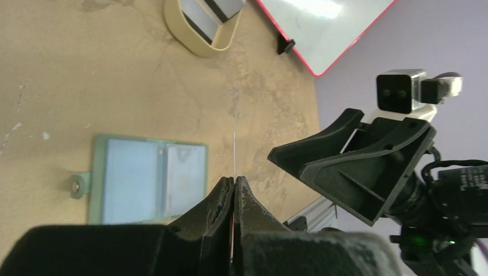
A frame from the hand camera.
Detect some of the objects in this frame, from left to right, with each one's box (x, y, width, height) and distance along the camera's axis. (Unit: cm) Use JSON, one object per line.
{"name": "beige plastic container", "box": [163, 0, 79, 57], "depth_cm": 33.1}
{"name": "red framed whiteboard", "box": [256, 0, 140, 77], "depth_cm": 56.4}

